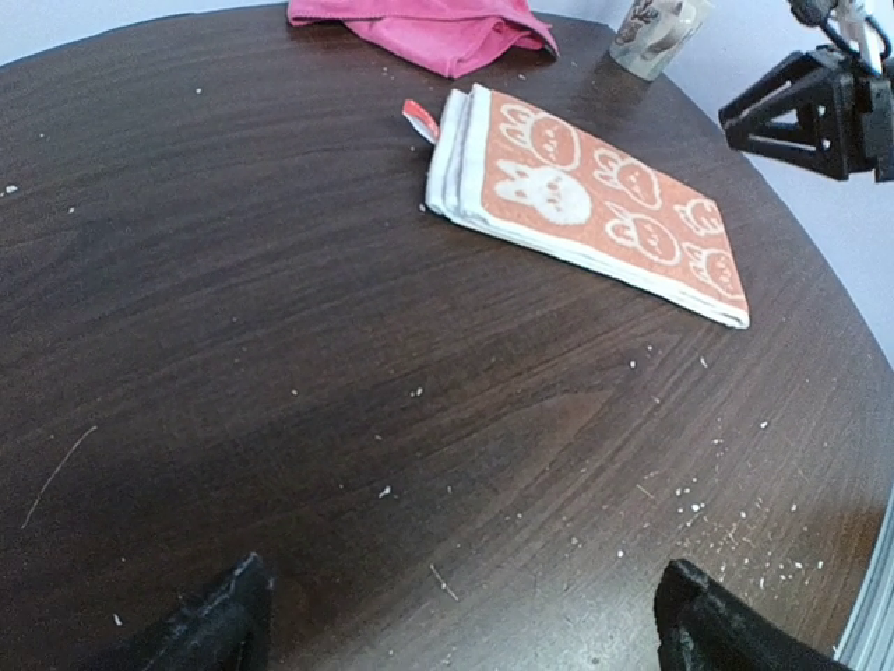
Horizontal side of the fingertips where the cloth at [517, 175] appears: right
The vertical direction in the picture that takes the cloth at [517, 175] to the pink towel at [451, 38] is up.
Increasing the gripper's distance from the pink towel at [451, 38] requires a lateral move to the right.
